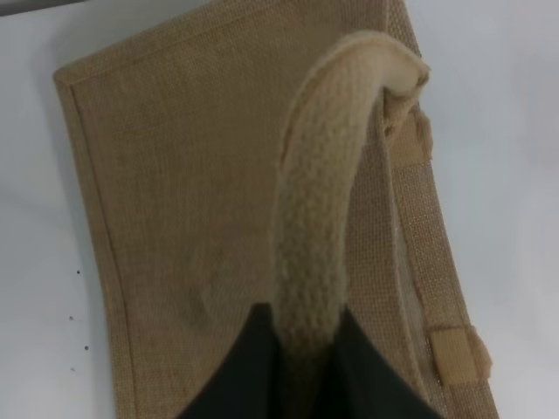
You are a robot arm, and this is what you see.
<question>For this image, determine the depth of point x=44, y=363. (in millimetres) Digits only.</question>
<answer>410</answer>
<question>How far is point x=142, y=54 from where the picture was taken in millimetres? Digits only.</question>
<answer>355</answer>
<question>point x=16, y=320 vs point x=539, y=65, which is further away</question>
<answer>point x=16, y=320</answer>
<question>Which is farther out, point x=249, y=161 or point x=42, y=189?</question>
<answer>point x=42, y=189</answer>
